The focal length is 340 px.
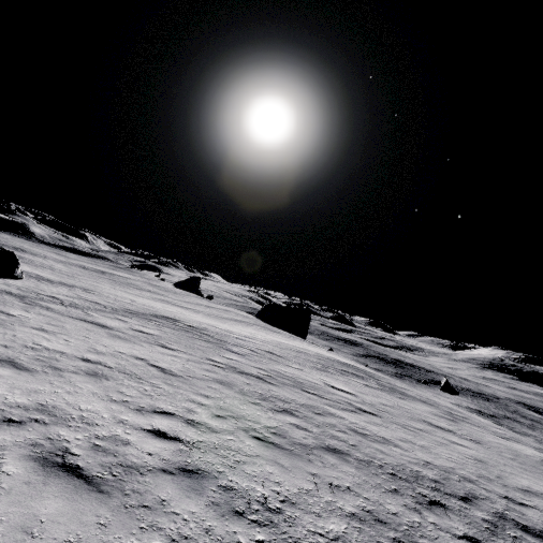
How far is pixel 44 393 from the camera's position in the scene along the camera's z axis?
233 inches

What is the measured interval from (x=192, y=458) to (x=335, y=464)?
10.9ft

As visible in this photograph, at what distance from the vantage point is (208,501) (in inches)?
171

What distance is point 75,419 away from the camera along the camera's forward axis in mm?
5337

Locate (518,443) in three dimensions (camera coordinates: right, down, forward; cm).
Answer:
(1433, 1021, 2035)

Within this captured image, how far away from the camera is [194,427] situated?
21.4ft

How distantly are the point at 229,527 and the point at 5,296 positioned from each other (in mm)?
15627

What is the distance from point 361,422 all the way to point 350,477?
4.98 meters

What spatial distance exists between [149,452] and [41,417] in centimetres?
183

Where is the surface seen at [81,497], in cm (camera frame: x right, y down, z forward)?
(-222, 264, 361)

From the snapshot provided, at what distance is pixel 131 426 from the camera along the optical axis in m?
5.71

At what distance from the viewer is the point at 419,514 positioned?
241 inches

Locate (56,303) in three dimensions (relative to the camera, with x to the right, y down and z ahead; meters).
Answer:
(-11.17, 1.73, 16.86)

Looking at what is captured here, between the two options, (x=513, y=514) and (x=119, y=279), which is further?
(x=119, y=279)

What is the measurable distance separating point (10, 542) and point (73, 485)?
98 cm

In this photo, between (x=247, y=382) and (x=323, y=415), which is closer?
(x=323, y=415)

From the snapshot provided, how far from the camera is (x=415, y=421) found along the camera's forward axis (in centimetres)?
1524

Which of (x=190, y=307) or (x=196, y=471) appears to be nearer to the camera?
(x=196, y=471)

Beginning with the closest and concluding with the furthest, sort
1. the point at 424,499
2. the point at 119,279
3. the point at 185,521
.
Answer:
the point at 185,521, the point at 424,499, the point at 119,279

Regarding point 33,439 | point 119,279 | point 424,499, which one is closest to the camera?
point 33,439

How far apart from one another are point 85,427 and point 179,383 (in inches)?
161

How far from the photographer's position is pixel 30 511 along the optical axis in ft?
10.4

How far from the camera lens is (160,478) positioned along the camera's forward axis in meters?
4.48
